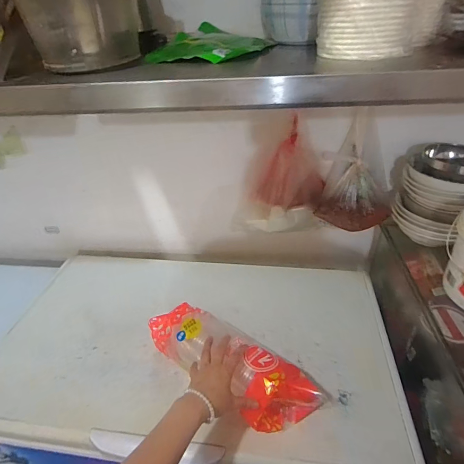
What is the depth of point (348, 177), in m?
0.743
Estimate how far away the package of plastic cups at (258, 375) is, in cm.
62.0
